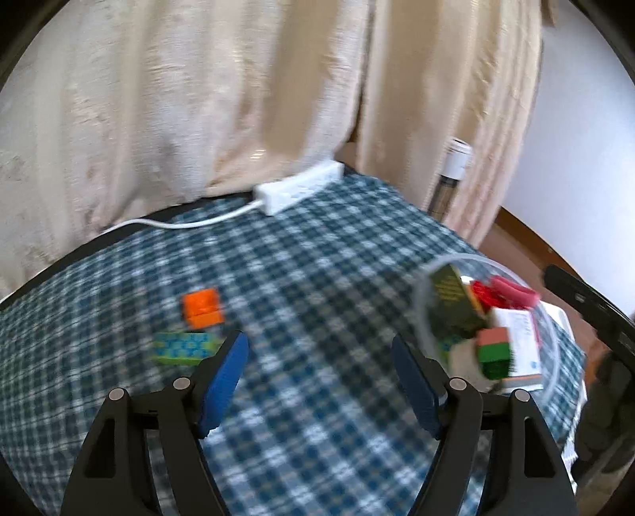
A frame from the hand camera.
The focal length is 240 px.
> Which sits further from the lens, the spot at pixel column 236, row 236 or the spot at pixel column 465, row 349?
the spot at pixel column 236, row 236
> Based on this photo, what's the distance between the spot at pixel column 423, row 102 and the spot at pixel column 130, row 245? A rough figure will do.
612 mm
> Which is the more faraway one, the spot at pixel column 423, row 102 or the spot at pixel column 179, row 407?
the spot at pixel column 423, row 102
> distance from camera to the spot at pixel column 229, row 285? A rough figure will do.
267 mm
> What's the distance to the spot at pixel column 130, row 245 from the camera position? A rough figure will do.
299 mm
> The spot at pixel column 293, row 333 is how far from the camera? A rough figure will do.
232 mm
